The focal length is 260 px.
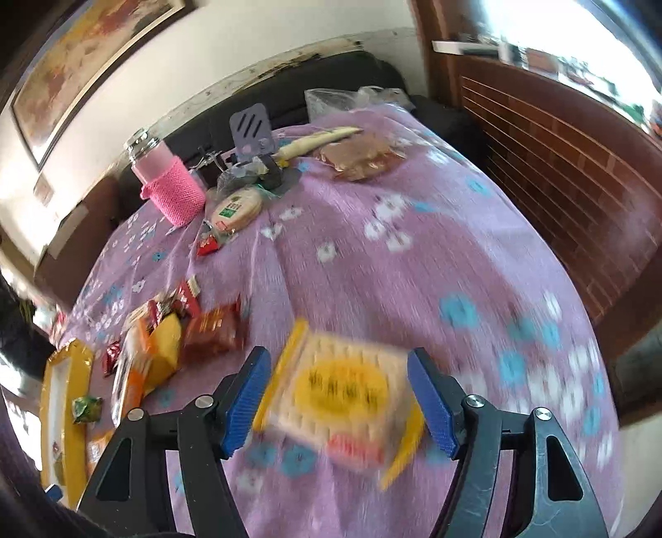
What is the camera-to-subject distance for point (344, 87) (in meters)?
1.027

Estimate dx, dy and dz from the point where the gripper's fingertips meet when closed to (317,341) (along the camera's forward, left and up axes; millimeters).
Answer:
(38, 14, -2)

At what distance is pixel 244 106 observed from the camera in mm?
1048

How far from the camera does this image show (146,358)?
17.3 cm

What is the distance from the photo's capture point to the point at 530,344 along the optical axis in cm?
12.4

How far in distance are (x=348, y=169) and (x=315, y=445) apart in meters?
0.260

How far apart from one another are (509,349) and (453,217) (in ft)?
0.371

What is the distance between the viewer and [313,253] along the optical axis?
237mm

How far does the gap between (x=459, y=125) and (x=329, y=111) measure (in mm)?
504

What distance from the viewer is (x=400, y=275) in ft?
0.610

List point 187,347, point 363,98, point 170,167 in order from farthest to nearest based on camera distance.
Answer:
point 363,98 → point 170,167 → point 187,347

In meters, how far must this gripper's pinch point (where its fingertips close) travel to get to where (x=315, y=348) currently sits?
0.038

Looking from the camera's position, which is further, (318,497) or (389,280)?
(389,280)

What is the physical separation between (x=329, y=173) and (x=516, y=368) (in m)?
0.291

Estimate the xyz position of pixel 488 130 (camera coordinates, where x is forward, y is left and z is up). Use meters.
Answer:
(0.724, -0.588, 0.596)

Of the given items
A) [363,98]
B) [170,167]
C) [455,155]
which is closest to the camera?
[455,155]

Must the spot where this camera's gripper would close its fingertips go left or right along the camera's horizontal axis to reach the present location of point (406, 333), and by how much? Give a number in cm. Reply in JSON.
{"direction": "right", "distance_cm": 4.5}

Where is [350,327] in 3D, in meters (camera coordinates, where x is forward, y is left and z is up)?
(0.182, -0.010, -0.031)

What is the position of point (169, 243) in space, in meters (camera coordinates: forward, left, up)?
(0.350, 0.275, 0.066)

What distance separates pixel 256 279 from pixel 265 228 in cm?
7.3

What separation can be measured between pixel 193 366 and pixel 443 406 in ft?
0.718

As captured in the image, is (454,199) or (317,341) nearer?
(317,341)

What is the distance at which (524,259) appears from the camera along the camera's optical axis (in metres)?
0.164

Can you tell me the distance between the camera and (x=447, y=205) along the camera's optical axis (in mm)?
204

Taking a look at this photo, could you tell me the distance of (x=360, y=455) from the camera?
114 millimetres

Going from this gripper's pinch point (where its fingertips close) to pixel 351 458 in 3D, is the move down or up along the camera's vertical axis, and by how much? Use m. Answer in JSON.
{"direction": "down", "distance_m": 0.058}

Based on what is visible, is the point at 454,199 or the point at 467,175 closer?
the point at 454,199
